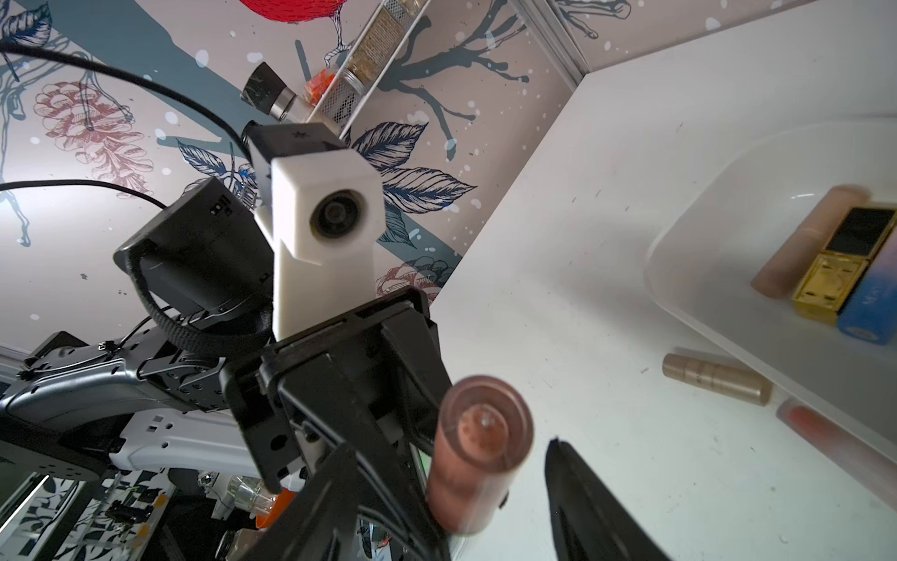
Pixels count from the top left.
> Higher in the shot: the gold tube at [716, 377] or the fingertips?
the gold tube at [716, 377]
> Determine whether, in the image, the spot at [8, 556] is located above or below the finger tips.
below
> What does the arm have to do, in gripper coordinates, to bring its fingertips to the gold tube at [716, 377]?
right 7.9 in, then down 3.2 in, then forward 4.7 in
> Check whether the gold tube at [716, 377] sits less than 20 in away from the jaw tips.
yes
